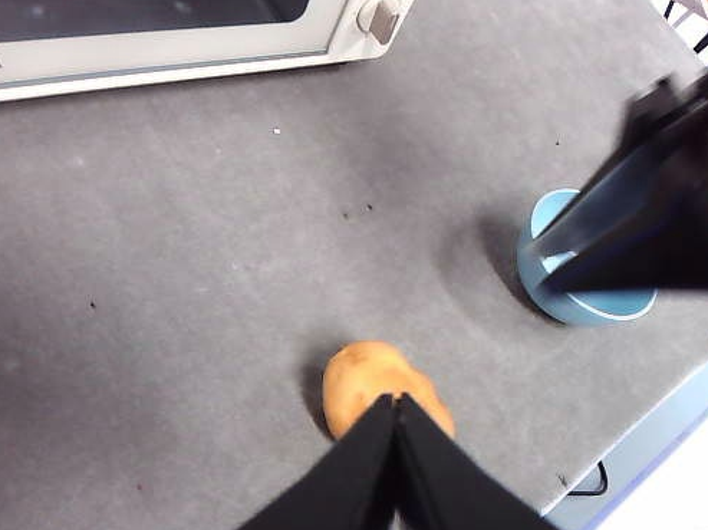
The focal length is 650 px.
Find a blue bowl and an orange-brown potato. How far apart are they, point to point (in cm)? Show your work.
Blue bowl: at (602, 308), depth ≈ 49.6 cm
Orange-brown potato: at (365, 369), depth ≈ 38.6 cm
Difference across the image ≈ 17.8 cm
Depth difference = 49.6 − 38.6 = 11.0 cm
Total distance = √(difference across the image² + depth difference²) = √(17.8² + 11.0²) = 20.9 cm
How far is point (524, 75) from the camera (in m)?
0.681
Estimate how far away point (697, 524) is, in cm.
48.7
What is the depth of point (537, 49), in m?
0.715
